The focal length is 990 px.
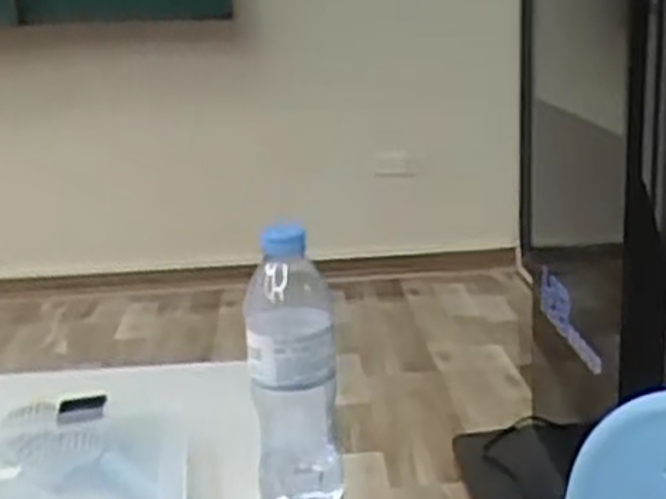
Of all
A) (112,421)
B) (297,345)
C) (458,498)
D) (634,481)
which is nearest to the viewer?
(297,345)

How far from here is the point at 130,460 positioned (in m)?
0.767

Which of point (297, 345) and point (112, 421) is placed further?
point (112, 421)

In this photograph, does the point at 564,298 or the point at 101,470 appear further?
the point at 564,298

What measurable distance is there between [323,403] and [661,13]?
41.85 inches

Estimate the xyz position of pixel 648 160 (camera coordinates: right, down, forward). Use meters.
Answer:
(0.516, -0.146, 1.589)

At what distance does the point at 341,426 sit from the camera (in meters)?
2.392

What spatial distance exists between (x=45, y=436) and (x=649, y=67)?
3.391 ft

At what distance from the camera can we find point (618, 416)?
0.771 m

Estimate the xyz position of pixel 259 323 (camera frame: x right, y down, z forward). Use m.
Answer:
(-0.051, 0.052, 0.701)

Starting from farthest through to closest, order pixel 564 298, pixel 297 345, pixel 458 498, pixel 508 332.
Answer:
pixel 508 332 → pixel 458 498 → pixel 564 298 → pixel 297 345

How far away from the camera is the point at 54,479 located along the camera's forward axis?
78.8 cm

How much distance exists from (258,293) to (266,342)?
0.057 m

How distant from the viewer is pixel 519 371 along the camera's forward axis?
2.446 m

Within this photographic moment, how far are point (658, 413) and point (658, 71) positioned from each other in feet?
2.908

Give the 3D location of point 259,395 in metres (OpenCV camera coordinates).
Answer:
(-0.052, 0.104, 0.712)

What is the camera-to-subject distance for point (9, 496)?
0.768m

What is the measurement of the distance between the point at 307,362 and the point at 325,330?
28 mm

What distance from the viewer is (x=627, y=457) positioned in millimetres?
763

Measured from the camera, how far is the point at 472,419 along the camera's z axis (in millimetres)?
2240

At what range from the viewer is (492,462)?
2.007 meters

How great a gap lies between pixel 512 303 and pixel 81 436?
80.91 inches

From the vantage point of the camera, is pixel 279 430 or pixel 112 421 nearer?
pixel 279 430
